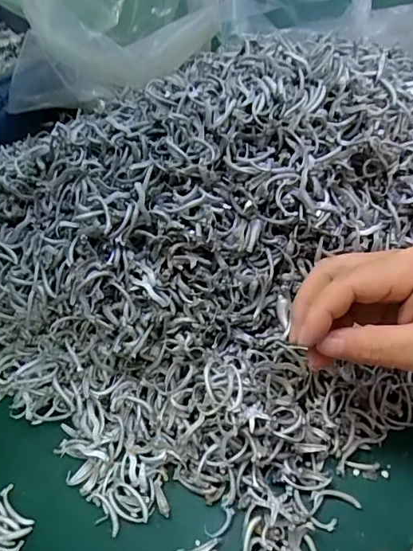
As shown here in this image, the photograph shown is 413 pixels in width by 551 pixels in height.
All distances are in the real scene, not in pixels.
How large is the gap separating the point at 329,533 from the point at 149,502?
0.112 meters

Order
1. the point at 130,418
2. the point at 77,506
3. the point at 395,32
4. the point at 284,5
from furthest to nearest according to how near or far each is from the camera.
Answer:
the point at 284,5 > the point at 395,32 > the point at 130,418 > the point at 77,506

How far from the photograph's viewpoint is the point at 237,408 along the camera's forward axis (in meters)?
0.283

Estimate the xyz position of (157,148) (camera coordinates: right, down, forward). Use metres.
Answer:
(-0.035, -0.091, 0.326)

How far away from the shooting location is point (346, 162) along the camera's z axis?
1.068ft

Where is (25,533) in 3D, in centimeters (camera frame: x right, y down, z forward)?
(-11.2, 16.0, 28.4)

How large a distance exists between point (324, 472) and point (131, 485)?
0.124 m

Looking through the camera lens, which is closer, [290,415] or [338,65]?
[290,415]

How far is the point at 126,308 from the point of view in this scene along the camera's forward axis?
0.304m

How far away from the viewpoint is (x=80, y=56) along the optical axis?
0.400 meters

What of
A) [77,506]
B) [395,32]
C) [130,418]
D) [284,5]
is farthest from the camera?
[284,5]

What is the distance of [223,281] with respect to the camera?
0.309m

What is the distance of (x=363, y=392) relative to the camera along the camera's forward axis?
12.50 inches

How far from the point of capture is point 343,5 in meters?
0.497

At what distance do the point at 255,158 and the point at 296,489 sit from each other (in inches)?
8.61

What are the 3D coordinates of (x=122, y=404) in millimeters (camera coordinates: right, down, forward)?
(-58, 90, 317)

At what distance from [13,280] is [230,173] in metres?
0.174

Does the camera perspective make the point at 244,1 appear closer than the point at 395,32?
No

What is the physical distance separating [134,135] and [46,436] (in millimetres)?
223

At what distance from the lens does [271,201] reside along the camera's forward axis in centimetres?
31.4

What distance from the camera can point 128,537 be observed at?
0.924 feet

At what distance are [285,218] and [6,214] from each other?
0.212 m

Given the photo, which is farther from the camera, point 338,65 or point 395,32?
point 395,32
